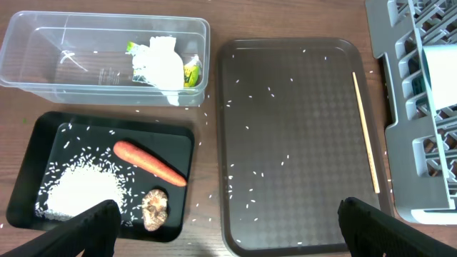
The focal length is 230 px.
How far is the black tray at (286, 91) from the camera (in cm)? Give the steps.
Real span ≈ 30.3 cm
Opposite edges: (219, 149), (379, 142)
Span in pixels = √((379 − 219)² + (149 − 142)²) = 160 px
Depth = focal length × real span ÷ span in pixels = 230 × 30.3 ÷ 160 = 43.6 cm
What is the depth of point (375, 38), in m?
0.489
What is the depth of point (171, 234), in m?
0.387
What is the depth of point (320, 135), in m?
0.440
